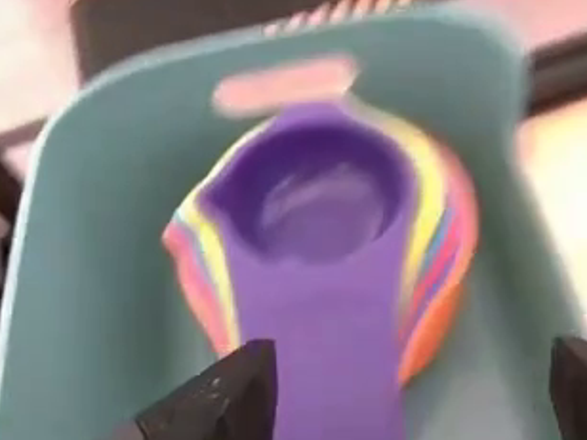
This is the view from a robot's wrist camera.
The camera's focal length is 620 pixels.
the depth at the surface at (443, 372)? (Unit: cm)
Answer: 21.2
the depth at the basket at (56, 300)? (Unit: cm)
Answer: 19.3
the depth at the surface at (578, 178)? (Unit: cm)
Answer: 24.8
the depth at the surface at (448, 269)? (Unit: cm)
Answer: 16.8
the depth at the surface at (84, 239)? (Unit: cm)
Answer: 21.4
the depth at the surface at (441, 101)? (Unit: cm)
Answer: 20.8
